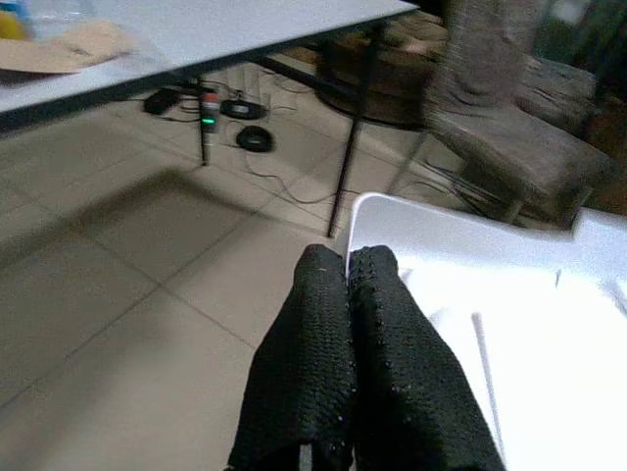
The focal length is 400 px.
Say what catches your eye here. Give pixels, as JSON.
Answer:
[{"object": "white flat foam tray", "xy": [508, 323]}]

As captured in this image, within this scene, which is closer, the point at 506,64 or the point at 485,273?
the point at 485,273

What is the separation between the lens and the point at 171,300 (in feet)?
3.243

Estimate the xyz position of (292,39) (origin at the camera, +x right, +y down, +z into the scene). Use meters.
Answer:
(-0.030, -0.261, 0.546)

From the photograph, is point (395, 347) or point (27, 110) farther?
point (27, 110)

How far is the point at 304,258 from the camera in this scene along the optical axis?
91 mm

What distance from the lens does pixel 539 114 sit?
1292 mm

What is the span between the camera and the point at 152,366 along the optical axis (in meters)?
0.871

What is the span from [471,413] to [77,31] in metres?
0.495

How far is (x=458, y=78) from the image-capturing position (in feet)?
3.604

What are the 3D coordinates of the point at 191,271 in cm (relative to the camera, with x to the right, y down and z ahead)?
(-32.8, 11.1, 106.5)

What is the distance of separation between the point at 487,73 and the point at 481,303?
119.9 centimetres

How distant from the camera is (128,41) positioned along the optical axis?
0.417 m

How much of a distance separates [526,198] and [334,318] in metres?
1.002

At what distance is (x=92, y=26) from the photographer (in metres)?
0.416

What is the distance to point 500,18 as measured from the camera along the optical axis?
1.081 meters

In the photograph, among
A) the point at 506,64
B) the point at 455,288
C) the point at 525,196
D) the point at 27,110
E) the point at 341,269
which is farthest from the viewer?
the point at 506,64

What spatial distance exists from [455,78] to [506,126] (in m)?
0.197
